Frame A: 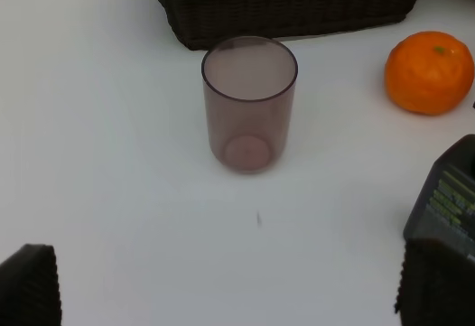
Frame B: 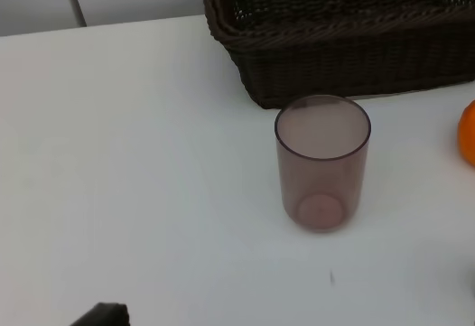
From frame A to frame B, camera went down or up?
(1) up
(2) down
1

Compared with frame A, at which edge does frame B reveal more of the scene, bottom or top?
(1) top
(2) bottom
1

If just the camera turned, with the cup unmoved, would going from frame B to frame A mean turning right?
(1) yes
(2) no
1

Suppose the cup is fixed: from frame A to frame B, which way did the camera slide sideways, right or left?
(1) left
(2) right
1

